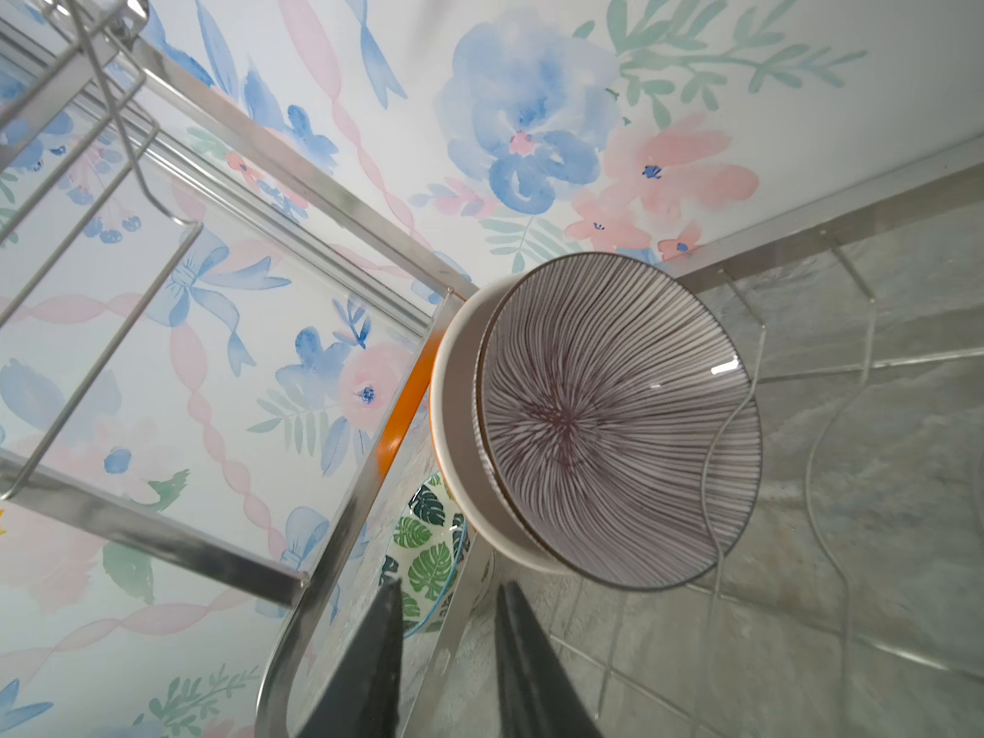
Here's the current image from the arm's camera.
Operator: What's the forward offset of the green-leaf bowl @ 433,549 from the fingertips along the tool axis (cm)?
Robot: 20.2cm
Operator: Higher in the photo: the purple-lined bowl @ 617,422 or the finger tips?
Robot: The purple-lined bowl @ 617,422
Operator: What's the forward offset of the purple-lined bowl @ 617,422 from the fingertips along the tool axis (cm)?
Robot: 9.5cm
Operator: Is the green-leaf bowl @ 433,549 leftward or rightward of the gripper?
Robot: Left
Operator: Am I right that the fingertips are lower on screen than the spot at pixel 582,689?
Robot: No
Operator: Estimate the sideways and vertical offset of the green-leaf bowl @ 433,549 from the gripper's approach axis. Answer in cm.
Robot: Left by 1.0cm, then down by 21.4cm
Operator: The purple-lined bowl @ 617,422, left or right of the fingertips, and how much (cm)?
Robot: Right by 7.9cm
